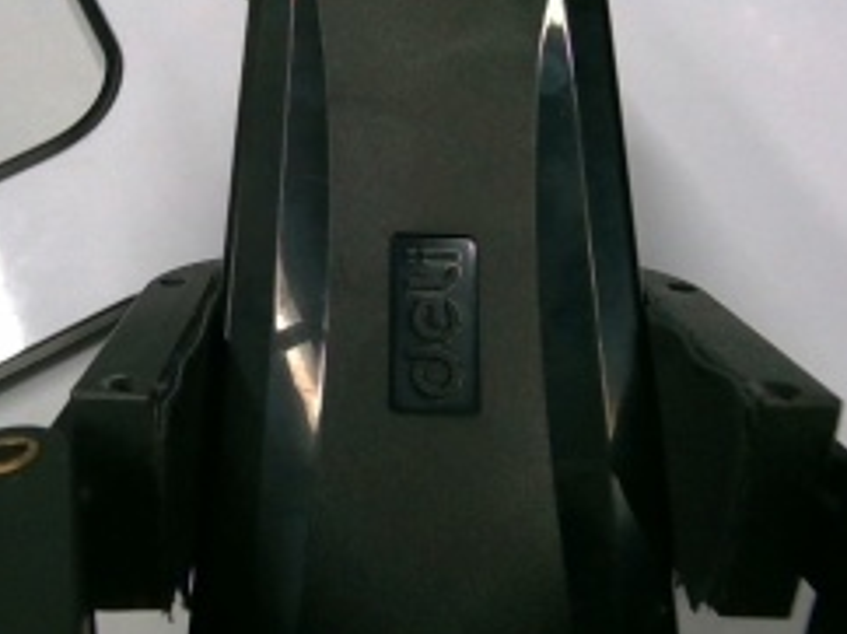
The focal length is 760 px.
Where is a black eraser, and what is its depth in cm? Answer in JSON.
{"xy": [421, 278], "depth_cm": 7.8}
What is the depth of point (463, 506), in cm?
7.1
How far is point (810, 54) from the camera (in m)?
0.15
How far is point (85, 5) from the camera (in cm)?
16.7
